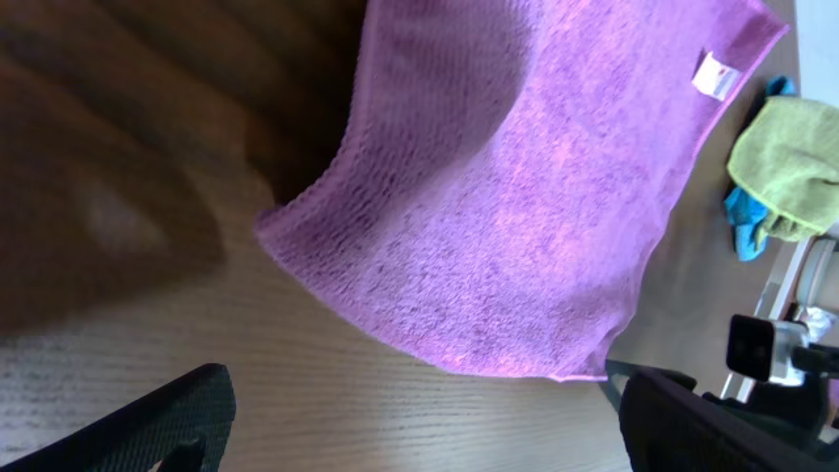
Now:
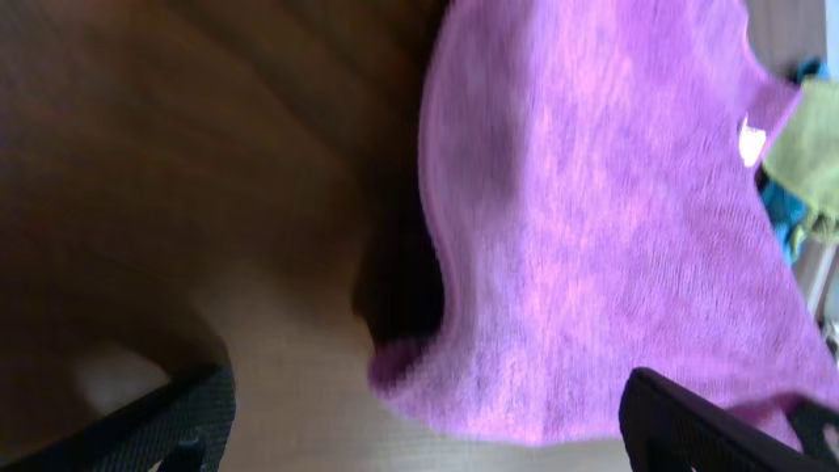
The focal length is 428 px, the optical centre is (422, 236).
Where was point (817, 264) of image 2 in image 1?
[791, 256]
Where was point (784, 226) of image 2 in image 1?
[748, 224]
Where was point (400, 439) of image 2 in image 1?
[419, 401]
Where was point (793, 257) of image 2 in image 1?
[756, 250]
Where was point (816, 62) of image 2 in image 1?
[783, 80]
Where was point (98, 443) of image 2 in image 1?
on the gripper
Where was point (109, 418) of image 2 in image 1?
on the gripper
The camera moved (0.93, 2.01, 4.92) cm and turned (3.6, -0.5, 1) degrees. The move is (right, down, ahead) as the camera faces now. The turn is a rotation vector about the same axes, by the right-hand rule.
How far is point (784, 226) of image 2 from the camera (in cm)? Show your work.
Same point in image 1: (748, 224)
Lens distortion: small
Corrected for the turn = (748, 224) rotated by (-3.6, 0.5, -1) degrees = (754, 245)
Shift in x = 754 - 784 = -30 px
Pixels from centre = 754 - 422 = 332 px
Depth = (focal length * move right - pixels from centre * move ahead) / shift = (428 * 0.93 - 332 * 4.92) / (-30) = (398.04 - 1633.44) / (-30) = -1235.4 / (-30) = 41.2 cm
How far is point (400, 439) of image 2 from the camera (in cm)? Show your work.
Same point in image 1: (419, 401)
Lens distortion: small
Corrected for the turn = (419, 401) rotated by (-3.6, 0.5, -1) degrees = (426, 433)
Shift in x = 426 - 400 = 26 px
Pixels from centre = 426 - 422 = 4 px
Depth = (focal length * move right - pixels from centre * move ahead) / shift = (428 * 0.93 - 4 * 4.92) / 26 = (398.04 - 19.68) / 26 = 378.36 / 26 = 14.6 cm
